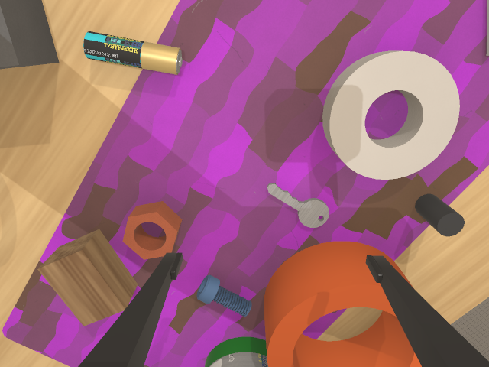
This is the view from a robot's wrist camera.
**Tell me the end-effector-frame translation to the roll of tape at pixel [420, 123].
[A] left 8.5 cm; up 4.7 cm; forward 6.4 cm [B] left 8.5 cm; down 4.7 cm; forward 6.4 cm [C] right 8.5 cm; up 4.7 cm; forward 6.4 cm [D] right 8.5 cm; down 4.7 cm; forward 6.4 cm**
C

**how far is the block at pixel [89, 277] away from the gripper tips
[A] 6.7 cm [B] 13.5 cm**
B

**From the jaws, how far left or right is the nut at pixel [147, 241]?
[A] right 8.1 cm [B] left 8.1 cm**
B

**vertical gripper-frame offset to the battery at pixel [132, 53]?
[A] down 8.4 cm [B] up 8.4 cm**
B

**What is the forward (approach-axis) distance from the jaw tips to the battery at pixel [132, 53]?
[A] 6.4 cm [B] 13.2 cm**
A

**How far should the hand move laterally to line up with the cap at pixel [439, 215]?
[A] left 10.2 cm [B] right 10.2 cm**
B

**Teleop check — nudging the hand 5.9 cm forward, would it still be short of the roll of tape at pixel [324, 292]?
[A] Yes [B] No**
B

